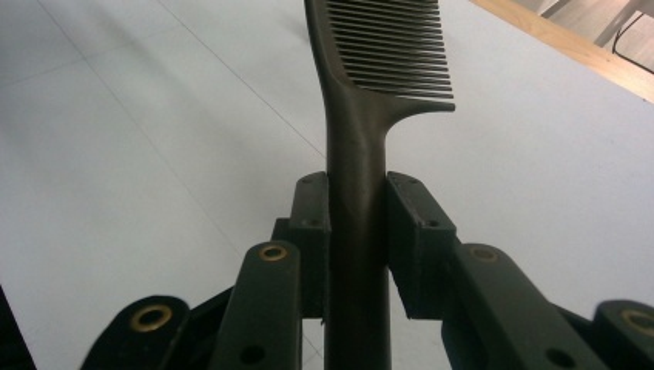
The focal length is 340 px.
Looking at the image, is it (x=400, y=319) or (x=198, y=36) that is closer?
(x=400, y=319)

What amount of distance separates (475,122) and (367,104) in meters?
0.24

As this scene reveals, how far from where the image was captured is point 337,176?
3.60 inches

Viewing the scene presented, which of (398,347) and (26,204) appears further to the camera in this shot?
(26,204)

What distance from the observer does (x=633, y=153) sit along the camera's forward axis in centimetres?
28.9

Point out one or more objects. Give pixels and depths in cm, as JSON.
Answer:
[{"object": "comb", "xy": [394, 53], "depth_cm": 9.5}]

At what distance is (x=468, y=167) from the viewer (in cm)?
26.3

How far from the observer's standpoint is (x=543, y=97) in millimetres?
319

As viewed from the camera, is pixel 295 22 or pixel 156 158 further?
pixel 295 22

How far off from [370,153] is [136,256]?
17.6 cm

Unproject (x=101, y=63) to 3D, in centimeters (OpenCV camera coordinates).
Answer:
(-19.3, -10.4, 28.5)

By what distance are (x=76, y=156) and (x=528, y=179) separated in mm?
336

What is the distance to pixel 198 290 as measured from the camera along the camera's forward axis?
7.63 inches

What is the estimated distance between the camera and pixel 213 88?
28.3cm

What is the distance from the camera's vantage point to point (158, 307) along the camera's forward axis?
2.37 inches

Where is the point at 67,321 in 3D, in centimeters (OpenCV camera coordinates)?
(-13.9, 7.4, 17.8)

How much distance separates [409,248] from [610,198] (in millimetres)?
273

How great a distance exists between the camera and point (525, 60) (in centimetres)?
35.0
